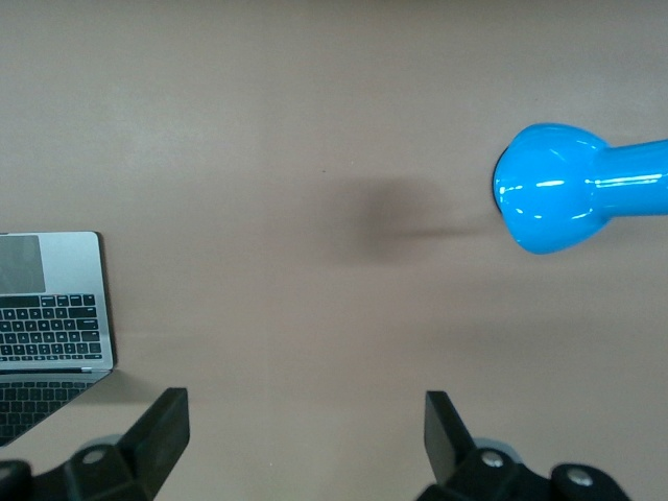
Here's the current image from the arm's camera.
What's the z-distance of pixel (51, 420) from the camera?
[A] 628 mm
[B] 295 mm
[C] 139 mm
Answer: A
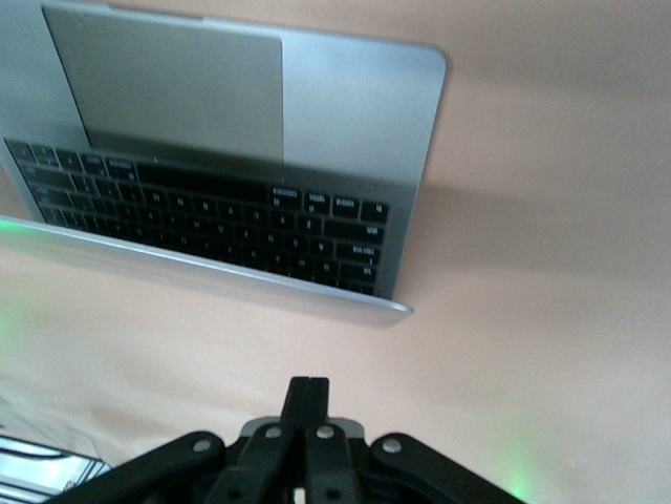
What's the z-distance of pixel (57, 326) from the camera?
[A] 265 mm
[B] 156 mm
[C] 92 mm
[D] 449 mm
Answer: D
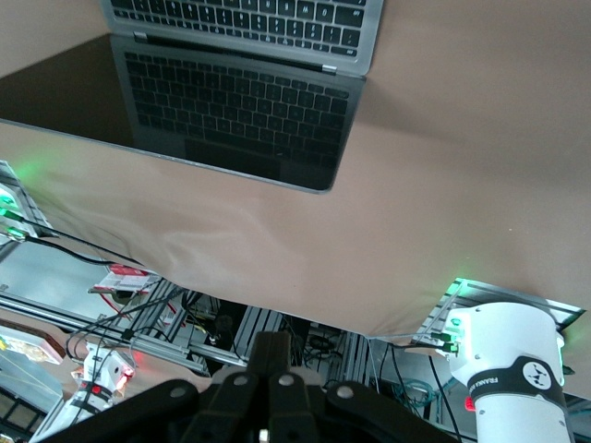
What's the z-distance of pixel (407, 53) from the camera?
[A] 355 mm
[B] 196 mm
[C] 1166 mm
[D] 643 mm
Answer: A
